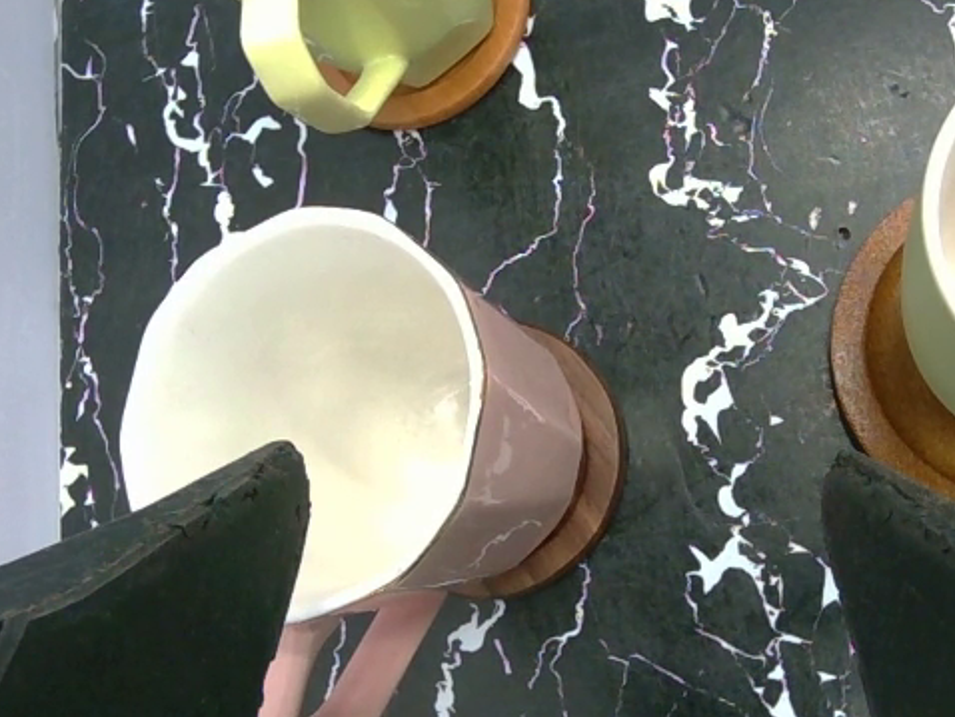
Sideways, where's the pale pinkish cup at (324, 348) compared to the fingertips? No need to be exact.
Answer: left 0.06m
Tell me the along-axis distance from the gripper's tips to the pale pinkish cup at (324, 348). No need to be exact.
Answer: 0.05m
